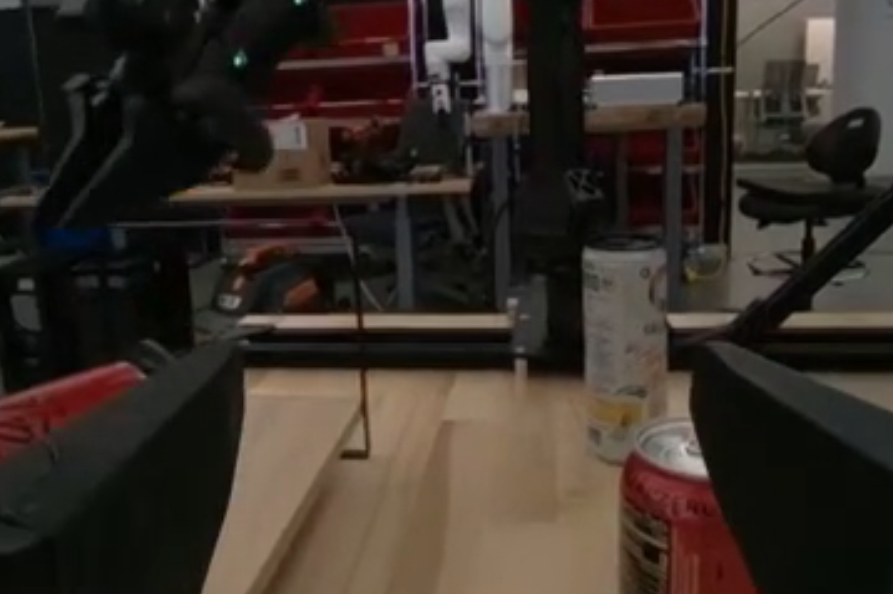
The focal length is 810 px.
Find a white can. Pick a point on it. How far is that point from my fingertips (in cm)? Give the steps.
Where the fingertips would meet: at (487, 387), depth ≈ 11.0 cm
White can: at (625, 262), depth ≈ 53.1 cm
Forward = object depth − fingertip depth = 53.1 − 11.0 = 42.1 cm
Right of the fingertips ≈ 13.0 cm
Down from the fingertips ≈ -0.9 cm
Total distance = √(forward² + right² + down²) = √(42.1² + 13.0² + (-0.9)²) = 44.1 cm
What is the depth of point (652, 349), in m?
0.546
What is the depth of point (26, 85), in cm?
398.5
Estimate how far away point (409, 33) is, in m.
3.581
